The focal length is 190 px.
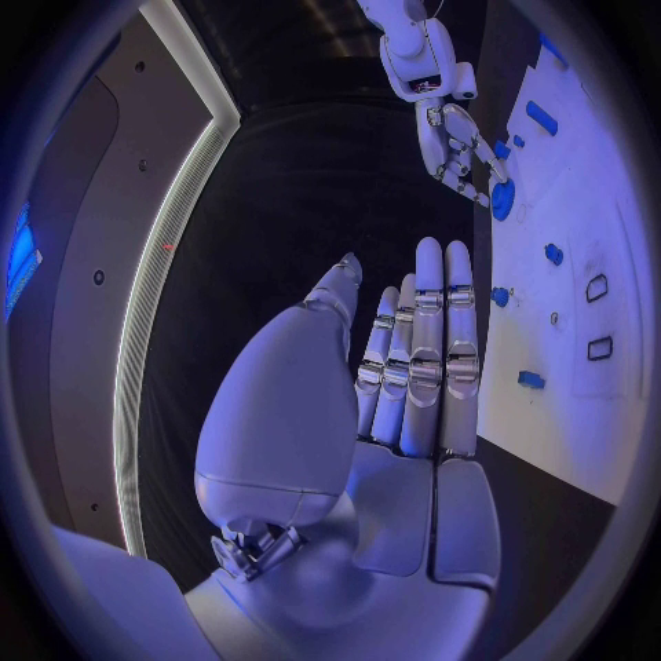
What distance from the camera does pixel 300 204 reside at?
0.667 meters

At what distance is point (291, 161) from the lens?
0.726 m

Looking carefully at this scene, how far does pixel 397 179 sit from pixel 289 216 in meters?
0.426

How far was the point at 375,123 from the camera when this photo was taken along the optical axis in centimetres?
66.3

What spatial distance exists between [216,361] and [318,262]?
50.3 cm

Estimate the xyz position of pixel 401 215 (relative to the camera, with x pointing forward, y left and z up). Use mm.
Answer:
(563, -229, 312)

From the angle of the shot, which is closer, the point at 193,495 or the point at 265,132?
the point at 193,495

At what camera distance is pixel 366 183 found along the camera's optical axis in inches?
24.15

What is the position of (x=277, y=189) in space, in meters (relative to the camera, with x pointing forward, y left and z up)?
(0.713, 0.245, 0.498)

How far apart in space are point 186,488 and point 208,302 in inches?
28.95

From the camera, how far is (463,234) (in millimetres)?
541

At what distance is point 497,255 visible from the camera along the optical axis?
8.89 inches

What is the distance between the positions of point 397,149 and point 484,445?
0.844 metres

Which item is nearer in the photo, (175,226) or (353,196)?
(353,196)

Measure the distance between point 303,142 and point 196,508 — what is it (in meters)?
1.507

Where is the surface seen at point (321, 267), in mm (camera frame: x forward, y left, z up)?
(604, 39, 167)

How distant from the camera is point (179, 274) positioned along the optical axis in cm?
81.7

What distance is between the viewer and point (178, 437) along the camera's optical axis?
0.667 m

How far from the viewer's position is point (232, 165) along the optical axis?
0.855 meters

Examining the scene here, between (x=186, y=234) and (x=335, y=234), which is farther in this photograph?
(x=186, y=234)

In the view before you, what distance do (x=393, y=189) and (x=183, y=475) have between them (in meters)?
1.352
